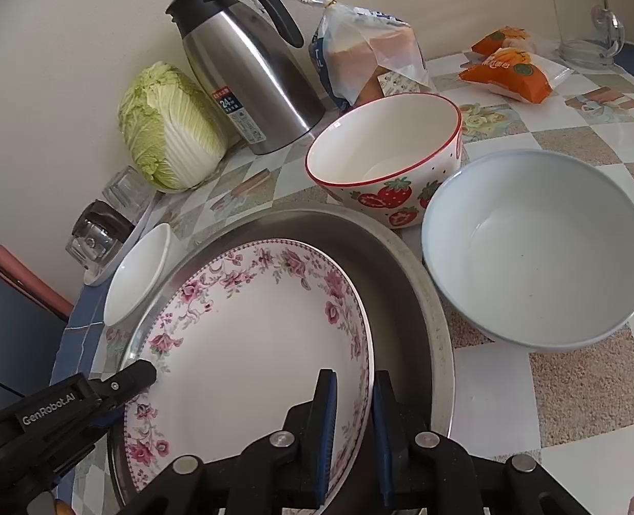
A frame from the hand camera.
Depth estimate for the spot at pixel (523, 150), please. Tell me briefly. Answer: The spot at pixel (523, 150) sits about 5.6 in away.
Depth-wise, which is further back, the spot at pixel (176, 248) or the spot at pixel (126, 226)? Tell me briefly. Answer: The spot at pixel (126, 226) is further.
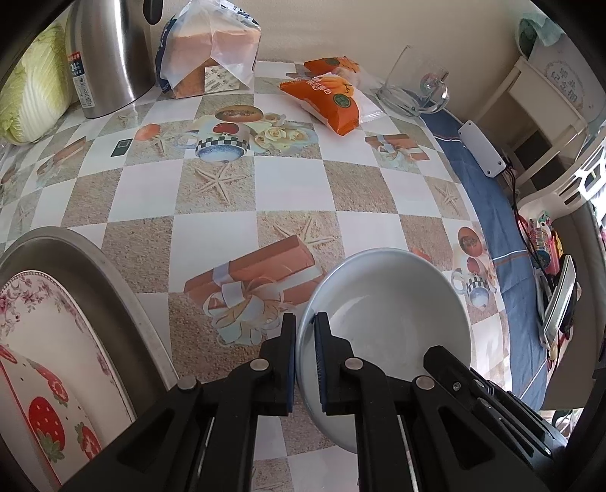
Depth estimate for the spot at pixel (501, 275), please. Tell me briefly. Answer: The spot at pixel (501, 275) sits about 8.9 in away.
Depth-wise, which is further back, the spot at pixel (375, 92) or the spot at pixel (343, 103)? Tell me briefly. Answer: The spot at pixel (375, 92) is further.
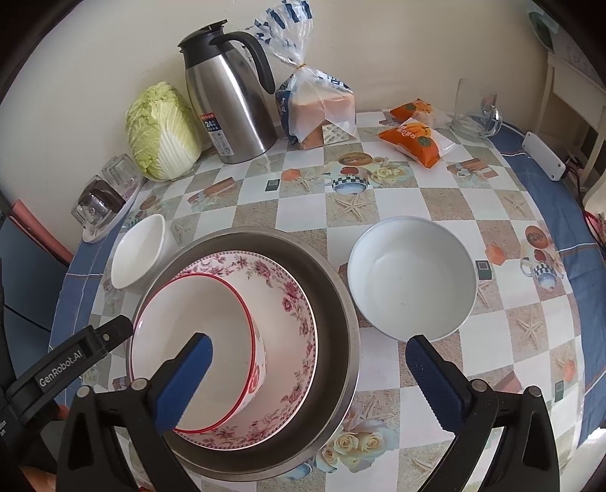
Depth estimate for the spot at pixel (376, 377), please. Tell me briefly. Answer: The spot at pixel (376, 377) sits about 7.5 in away.
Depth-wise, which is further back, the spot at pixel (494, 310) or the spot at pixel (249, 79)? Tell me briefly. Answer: The spot at pixel (249, 79) is further.
